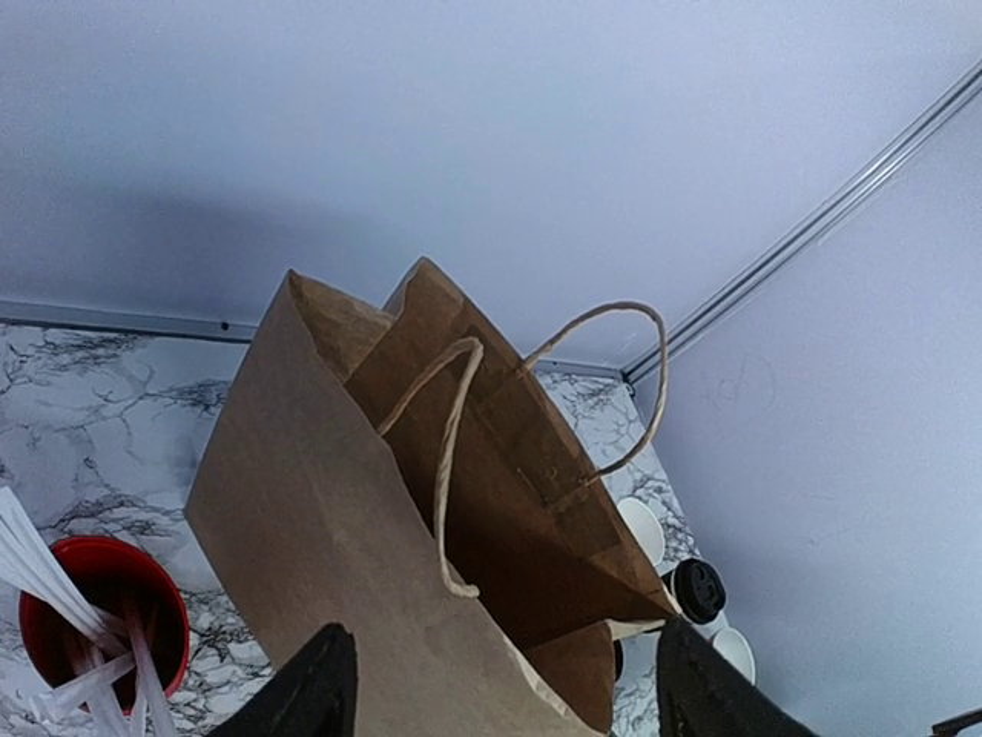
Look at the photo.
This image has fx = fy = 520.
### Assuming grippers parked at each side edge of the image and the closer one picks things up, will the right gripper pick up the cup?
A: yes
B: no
B: no

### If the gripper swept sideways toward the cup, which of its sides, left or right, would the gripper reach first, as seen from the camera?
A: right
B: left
A: right

